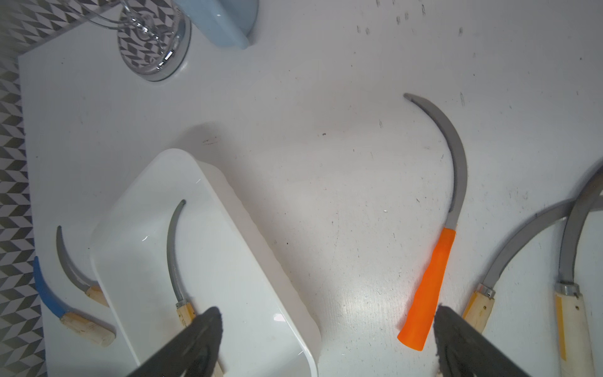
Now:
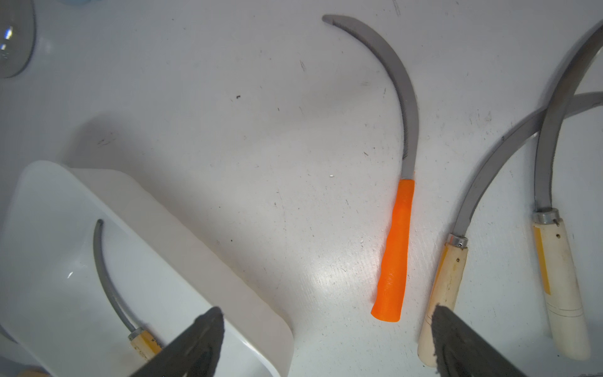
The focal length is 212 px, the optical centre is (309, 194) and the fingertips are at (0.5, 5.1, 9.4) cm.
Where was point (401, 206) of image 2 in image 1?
[441, 249]
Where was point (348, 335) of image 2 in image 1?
[370, 354]
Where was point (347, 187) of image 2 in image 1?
[396, 223]
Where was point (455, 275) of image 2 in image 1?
[480, 320]
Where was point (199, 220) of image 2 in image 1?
[265, 220]
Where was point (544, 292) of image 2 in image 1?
[560, 357]
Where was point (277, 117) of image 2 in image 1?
[350, 156]
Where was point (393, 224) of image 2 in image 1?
[431, 263]
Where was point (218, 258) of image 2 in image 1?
[273, 255]
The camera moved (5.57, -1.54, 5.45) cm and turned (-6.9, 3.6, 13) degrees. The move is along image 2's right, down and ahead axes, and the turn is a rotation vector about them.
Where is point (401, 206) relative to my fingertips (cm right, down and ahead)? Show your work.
In image 1: (441, 249)
Lens distortion: small
Corrected for the turn = (441, 249) rotated by (6.9, -3.6, -13) degrees = (427, 193)
Shift in x = 427 - 401 = 26 px
Pixels from centre = 427 - 309 = 118 px
Depth = (focal length * move right - pixels from centre * move ahead) / shift = (212 * 5.57 - 118 * 5.45) / 26 = (1180.84 - 643.1) / 26 = 537.74 / 26 = 20.7 cm
Right of the camera = (x - centre x) * depth / focal length = (401 - 309) * 20.7 / 212 = 9.0 cm
Down from the camera = (y - centre y) * depth / focal length = (206 - 194) * 20.7 / 212 = 1.2 cm
From the fingertips = (right, down, depth) - fingertips = (9.0, 1.2, 20.7) - (0.5, 5.1, 9.4) = (8.5, -3.9, 11.3) cm
Between the fingers? no
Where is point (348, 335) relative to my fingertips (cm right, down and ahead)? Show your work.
In image 1: (370, 354)
Lens distortion: small
Corrected for the turn = (370, 354) rotated by (6.9, -3.6, -13) degrees = (380, 300)
Shift in y = 300 - 335 = -35 px
Pixels from centre = 300 - 194 = 106 px
Depth = (focal length * move down - pixels from centre * move ahead) / shift = (212 * (-1.54) - 106 * 5.45) / (-35) = (-326.48 - 577.7) / (-35) = -904.18 / (-35) = 25.8 cm
Right of the camera ≈ 4.7 cm
Down from the camera ≈ 16.0 cm
From the fingertips = (right, down, depth) - fingertips = (4.7, 16.0, 25.8) - (0.5, 5.1, 9.4) = (4.2, 10.9, 16.4) cm
Between the fingers? no
